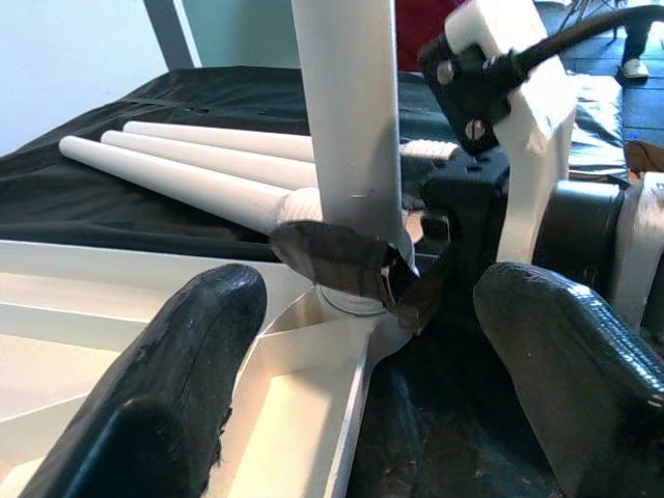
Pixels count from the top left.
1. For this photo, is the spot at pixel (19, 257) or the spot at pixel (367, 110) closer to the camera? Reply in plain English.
Pretty sure it's the spot at pixel (367, 110).
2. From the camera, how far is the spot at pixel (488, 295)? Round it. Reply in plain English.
Around 0.10 m.
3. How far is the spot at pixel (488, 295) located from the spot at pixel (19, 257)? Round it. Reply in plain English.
Looks like 0.33 m.
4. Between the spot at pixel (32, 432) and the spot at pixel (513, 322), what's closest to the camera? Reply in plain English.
Closer: the spot at pixel (513, 322)
